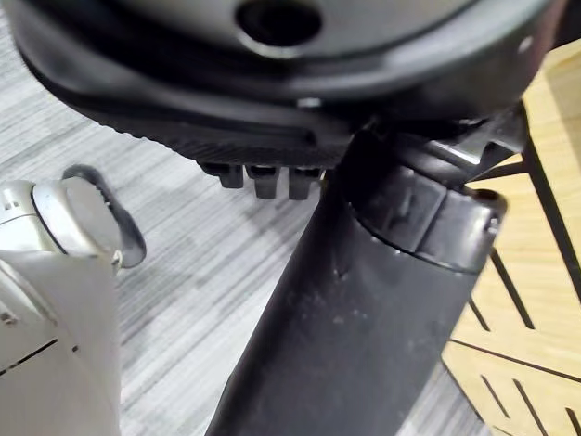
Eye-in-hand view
Prompt: Is the separation between point (236, 270) and the camera under 300 mm?
Response: No

Prompt: Estimate how far from the lens point (10, 151) is. In mm, please. Use a full sentence.
Response: Point (10, 151) has a depth from the camera of 483 mm.

Prompt: Along the viewing direction, how far away is point (158, 357) in mm? Use a full sentence.
Response: From the viewpoint of this photo, point (158, 357) is 560 mm away.

Prompt: I'm wondering how far point (236, 270) is from point (10, 151). In mm, please. Use a full sentence.
Response: Between point (10, 151) and point (236, 270), the distance is 440 mm.

Prompt: Depth reading at point (210, 218) in mm? Use a full sentence.
Response: Seen from the camera, point (210, 218) lies at a depth of 595 mm.

Prompt: Is point (513, 173) nearer than 800 mm to the camera or not?
Response: Yes

Prompt: What's the as-the-crow-flies distance from point (152, 314) to point (544, 311) in mm? Use a full sentence.
Response: The distance from point (152, 314) to point (544, 311) is 709 mm.

